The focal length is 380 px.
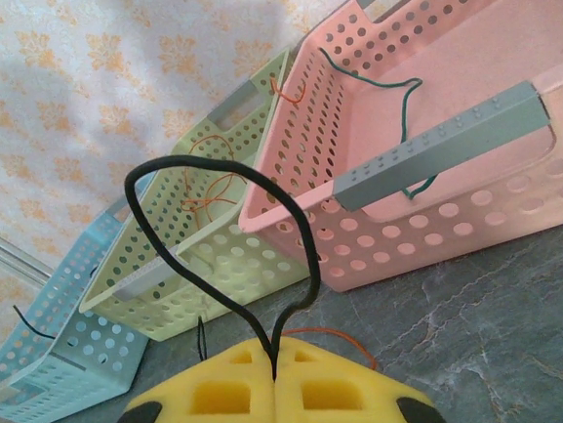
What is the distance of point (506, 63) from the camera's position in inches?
10.77

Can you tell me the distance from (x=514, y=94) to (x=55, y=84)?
1.837 ft

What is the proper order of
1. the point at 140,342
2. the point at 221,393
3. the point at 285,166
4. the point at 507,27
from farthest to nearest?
1. the point at 140,342
2. the point at 507,27
3. the point at 285,166
4. the point at 221,393

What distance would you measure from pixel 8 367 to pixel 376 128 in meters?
0.49

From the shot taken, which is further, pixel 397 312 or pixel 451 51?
pixel 451 51

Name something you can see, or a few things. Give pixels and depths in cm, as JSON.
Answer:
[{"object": "pink perforated plastic basket", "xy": [447, 205], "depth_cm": 17.2}]

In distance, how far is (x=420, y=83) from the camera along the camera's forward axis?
0.32 metres

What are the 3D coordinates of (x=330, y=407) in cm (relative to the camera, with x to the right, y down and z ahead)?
(0.9, 3.8, 7.3)

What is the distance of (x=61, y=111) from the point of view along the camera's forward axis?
1.760 ft

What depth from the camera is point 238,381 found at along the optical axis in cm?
7.1

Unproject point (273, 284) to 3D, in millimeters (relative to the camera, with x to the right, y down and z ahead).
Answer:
(-6, 54, 282)

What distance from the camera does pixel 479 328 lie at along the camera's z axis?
0.562 feet

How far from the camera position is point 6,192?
65.7 centimetres

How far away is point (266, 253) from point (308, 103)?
154mm

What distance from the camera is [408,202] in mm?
250

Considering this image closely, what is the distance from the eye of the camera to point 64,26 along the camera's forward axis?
458 mm

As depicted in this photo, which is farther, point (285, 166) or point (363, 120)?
point (363, 120)

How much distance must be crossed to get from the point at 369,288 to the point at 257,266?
0.08 metres
